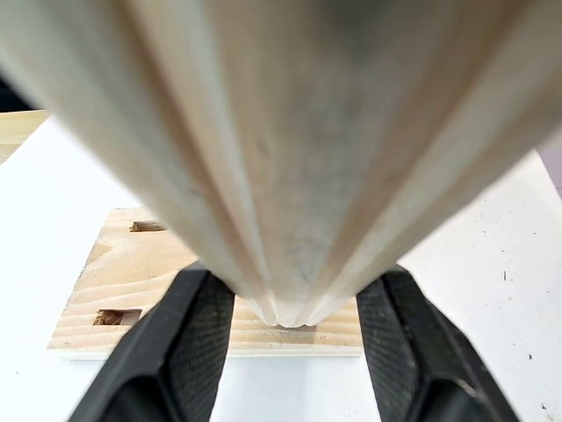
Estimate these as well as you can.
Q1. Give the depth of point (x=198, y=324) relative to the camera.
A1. approximately 2.5 inches

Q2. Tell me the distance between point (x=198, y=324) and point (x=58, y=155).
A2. approximately 14.5 inches

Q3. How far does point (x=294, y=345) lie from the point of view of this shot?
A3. approximately 5.4 inches

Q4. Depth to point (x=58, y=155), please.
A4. approximately 12.3 inches

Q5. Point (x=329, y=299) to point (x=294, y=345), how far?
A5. approximately 2.8 inches

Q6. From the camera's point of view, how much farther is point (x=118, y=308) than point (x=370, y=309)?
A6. approximately 2.9 inches

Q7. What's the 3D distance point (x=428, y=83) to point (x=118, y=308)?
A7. approximately 6.7 inches

